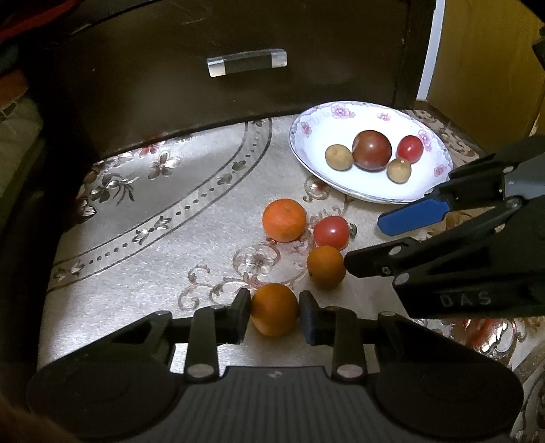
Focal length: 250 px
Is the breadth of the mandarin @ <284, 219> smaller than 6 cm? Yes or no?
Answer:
yes
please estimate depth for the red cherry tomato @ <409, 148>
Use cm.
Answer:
about 23.7 cm
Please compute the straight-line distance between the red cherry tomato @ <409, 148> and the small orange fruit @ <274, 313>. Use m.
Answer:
about 0.227 m
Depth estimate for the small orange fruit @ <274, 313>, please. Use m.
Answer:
about 0.140 m
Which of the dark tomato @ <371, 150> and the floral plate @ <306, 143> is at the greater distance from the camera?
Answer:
the floral plate
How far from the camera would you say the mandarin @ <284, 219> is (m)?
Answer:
about 0.195 m
